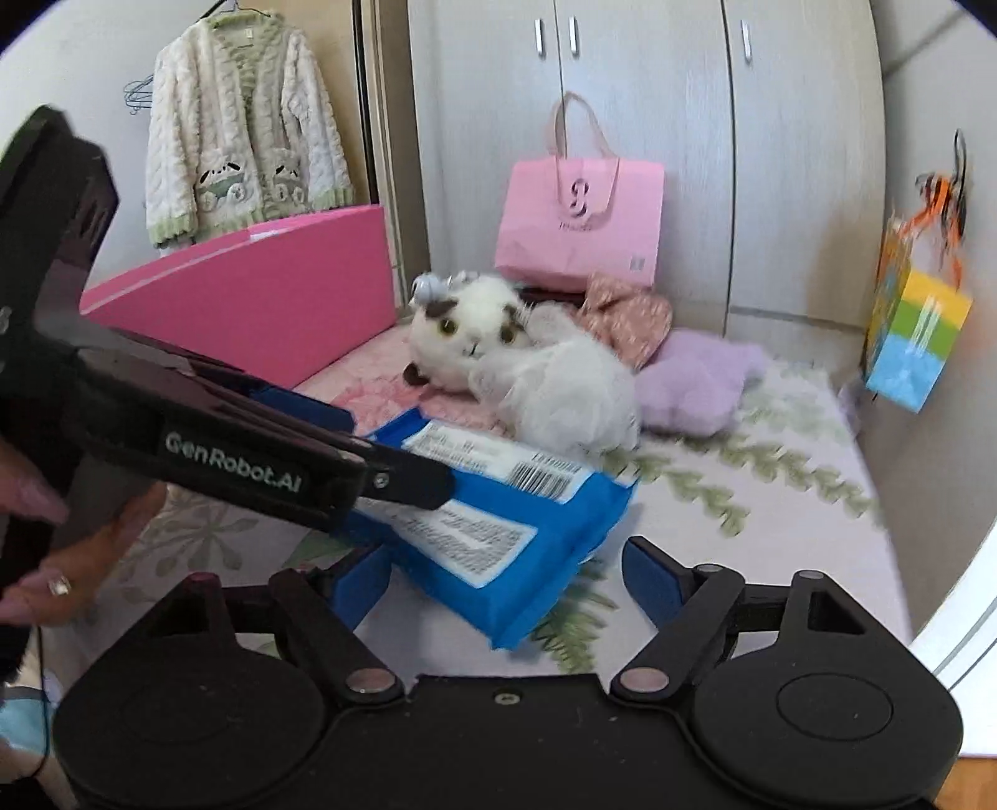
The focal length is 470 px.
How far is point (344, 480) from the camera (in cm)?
11.4
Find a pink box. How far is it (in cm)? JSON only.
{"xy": [278, 299], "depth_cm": 27.5}
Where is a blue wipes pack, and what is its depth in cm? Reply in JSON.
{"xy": [528, 516], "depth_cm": 15.5}
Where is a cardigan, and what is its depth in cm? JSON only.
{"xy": [243, 136], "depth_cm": 79.4}
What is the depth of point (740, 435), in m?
0.229
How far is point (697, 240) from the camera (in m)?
0.843
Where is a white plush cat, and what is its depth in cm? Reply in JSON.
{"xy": [472, 319], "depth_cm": 24.2}
